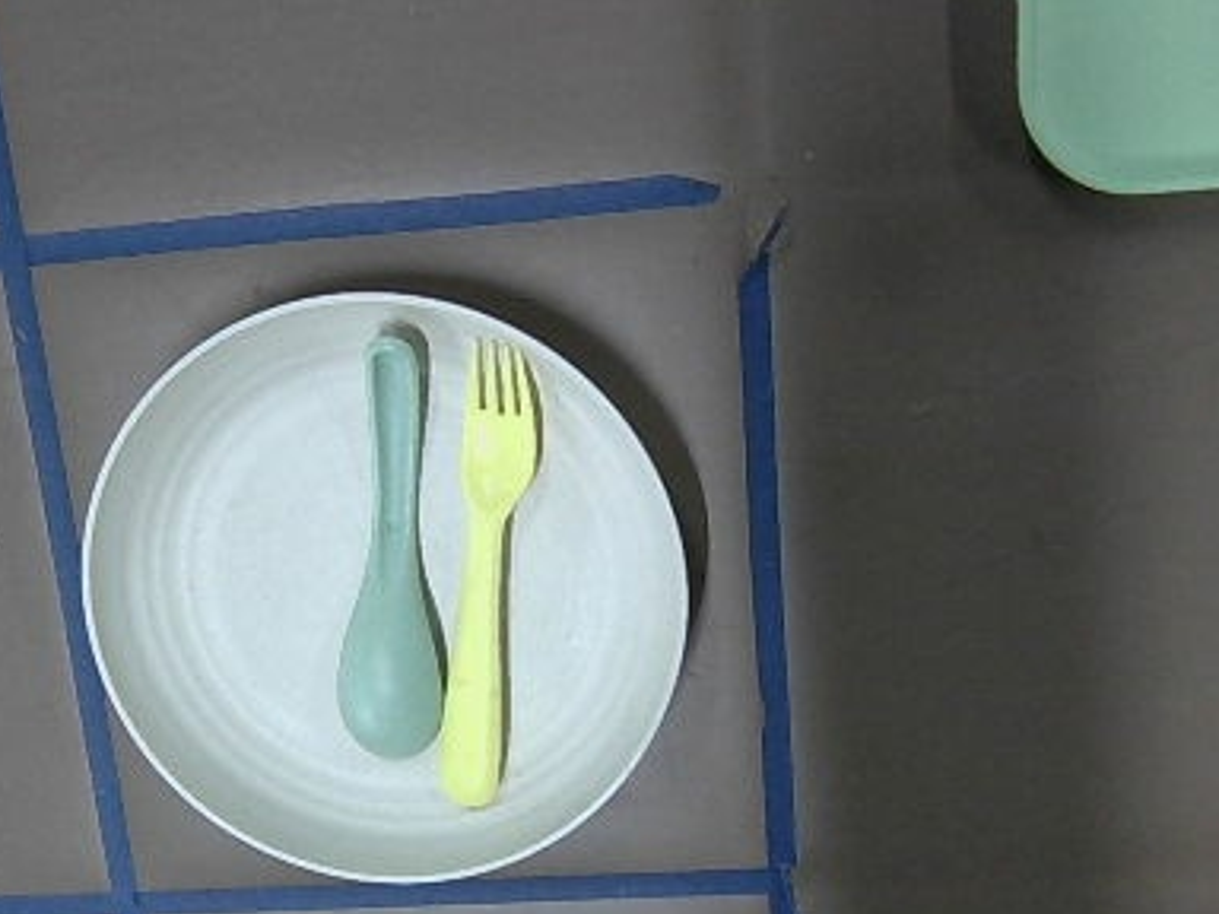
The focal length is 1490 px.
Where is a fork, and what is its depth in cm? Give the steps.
Pixel: (496, 452)
Opposite edges: (475, 807), (507, 345)
Size in the image = sqrt((507 - 475)^2 + (807 - 345)^2) = 463 px
Actual size: about 16.1 cm
Distance from the camera = focal length * actual size / size in the image = 1490 * 16.1 / 463 = 51.8 cm
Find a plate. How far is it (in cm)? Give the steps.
Pixel: (230, 509)
Opposite edges: (84, 587), (687, 587)
Size in the image = 687 - 84 = 603 px
Actual size: about 20.1 cm
Distance from the camera = focal length * actual size / size in the image = 1490 * 20.1 / 603 = 49.7 cm
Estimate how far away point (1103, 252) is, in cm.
45.7
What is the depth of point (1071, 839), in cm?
51.2
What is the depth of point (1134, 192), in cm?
44.7
